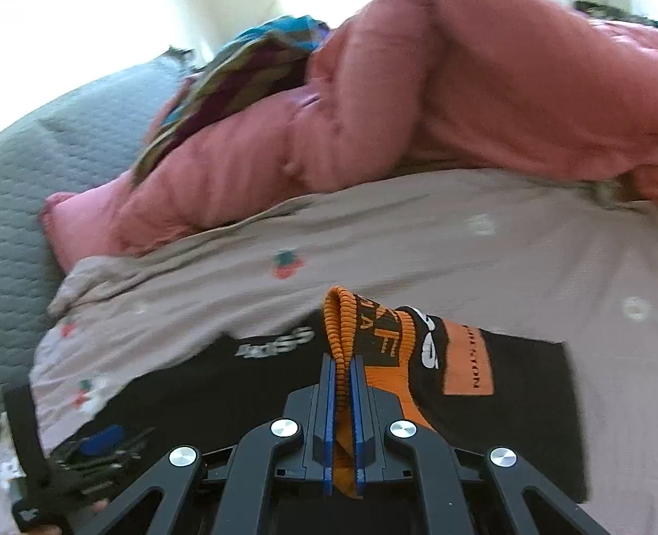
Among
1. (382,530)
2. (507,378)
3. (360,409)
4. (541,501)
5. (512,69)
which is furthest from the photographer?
(512,69)

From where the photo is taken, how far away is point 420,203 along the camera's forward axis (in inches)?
18.40

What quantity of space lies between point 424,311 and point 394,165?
0.914 ft

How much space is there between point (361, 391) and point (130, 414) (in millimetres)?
413

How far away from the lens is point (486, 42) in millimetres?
276

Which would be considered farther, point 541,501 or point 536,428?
point 536,428

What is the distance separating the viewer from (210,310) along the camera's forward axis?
17.99 inches

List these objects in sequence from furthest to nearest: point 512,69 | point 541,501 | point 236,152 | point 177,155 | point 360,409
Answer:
point 177,155 → point 236,152 → point 512,69 → point 360,409 → point 541,501

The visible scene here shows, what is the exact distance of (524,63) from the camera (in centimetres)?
26.3

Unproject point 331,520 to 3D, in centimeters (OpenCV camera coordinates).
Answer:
(-0.1, 20.5, 20.6)

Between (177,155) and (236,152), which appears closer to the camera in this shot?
(236,152)

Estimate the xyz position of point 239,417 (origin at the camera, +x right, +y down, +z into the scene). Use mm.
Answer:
(-97, 159, 311)

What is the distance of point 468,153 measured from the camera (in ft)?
1.52

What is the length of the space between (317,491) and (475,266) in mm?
352

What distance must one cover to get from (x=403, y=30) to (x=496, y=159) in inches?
9.49

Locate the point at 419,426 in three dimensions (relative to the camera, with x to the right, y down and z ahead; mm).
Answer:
(23, 41, 75)

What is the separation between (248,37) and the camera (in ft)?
1.62

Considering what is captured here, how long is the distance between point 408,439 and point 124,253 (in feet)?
2.46

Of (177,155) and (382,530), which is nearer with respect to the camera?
(382,530)

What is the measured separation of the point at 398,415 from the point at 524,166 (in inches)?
18.59

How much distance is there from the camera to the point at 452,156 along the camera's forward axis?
0.50 meters

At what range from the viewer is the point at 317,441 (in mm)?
75

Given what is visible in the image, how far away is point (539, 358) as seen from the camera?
25.0 cm
